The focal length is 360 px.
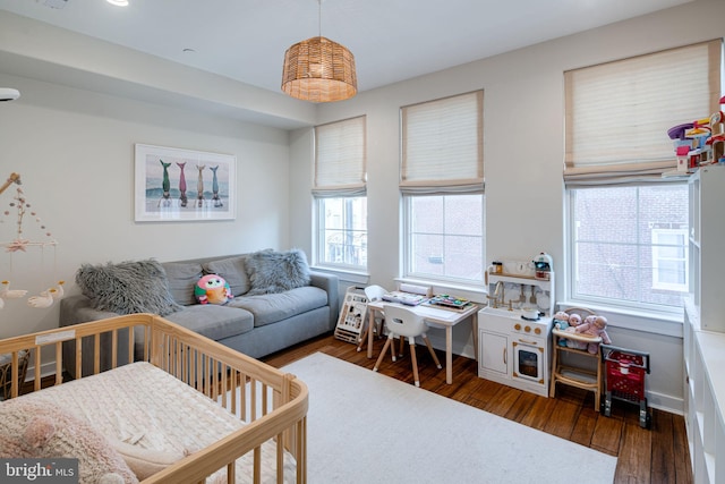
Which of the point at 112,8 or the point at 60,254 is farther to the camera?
the point at 60,254

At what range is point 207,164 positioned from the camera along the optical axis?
4.04 meters

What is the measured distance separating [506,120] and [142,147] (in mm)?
3460

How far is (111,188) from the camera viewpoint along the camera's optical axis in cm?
338

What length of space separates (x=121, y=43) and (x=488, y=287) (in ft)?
12.1

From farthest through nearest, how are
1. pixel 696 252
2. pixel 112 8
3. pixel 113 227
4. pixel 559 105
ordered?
pixel 113 227 > pixel 559 105 > pixel 112 8 > pixel 696 252

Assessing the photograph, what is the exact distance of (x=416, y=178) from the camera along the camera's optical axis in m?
3.71

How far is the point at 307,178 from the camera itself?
472cm

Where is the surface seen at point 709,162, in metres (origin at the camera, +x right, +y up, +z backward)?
(1.67, 0.38, -1.72)

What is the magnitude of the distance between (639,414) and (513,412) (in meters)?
0.83

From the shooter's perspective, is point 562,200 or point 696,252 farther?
point 562,200

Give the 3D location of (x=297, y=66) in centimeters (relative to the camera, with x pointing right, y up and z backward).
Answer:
(-36, 98, -199)

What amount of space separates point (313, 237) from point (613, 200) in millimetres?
3259

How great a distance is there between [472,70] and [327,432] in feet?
10.5

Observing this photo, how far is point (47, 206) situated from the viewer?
3.01 m

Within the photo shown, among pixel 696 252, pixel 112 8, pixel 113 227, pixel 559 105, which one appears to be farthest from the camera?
pixel 113 227

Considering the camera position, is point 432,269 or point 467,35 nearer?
point 467,35

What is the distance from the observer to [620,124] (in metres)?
2.63

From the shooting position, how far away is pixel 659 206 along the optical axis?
2566 millimetres

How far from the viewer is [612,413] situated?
2.45 meters

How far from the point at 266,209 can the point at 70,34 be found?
8.16ft

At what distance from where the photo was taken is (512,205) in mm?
3109

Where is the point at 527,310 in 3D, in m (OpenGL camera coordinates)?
(1.38, -0.57, -2.98)
